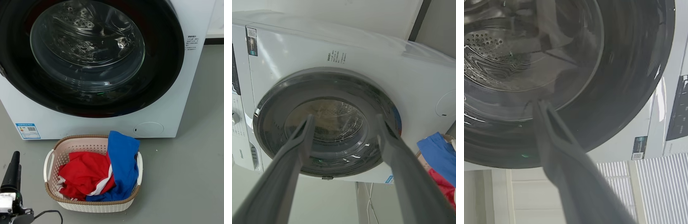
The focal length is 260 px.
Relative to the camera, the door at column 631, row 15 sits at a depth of 40.2 centimeters.
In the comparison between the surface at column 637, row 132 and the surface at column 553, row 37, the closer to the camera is the surface at column 553, row 37.
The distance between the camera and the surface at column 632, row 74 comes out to 45.1 centimeters.
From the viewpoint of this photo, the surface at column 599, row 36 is 43.5 centimeters away.
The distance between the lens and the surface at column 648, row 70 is 44.4 centimeters.
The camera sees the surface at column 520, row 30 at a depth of 44.8 centimeters.
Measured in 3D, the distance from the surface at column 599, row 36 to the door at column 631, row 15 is 5.7 centimeters.
